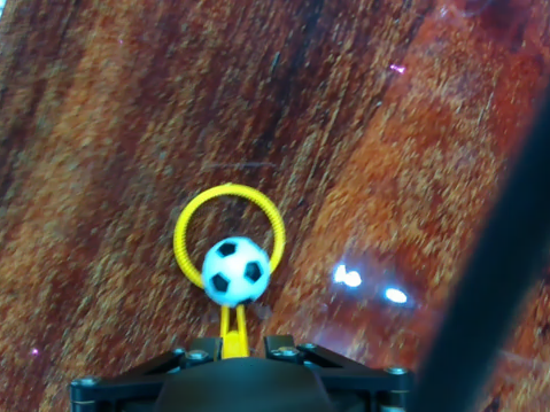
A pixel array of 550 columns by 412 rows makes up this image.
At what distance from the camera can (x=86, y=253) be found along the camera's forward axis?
0.907ft

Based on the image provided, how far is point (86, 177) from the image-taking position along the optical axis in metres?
0.274

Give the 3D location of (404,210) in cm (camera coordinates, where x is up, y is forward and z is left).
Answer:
(-0.3, 29.6, -7.3)

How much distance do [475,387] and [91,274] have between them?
0.229m

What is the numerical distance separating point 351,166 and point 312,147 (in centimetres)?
2.4

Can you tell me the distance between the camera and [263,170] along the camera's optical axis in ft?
0.938

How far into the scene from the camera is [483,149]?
0.300 meters

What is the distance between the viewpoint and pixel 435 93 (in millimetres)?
296

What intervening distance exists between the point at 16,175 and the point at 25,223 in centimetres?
2.6

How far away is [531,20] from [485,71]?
0.127 feet

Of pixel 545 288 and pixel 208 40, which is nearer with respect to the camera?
pixel 208 40

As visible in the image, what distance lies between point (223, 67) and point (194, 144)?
44 mm

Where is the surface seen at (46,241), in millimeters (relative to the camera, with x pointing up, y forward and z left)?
(-19, 273, 123)

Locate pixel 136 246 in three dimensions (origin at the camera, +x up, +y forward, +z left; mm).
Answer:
(-22, 280, 76)

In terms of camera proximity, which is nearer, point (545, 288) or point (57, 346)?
point (57, 346)

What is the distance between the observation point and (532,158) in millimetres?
303

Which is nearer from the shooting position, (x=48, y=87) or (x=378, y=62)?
(x=48, y=87)

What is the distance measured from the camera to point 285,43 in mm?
284

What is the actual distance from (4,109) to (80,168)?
1.95 inches

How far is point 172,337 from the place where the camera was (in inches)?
11.19

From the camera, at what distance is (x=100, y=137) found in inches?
10.79
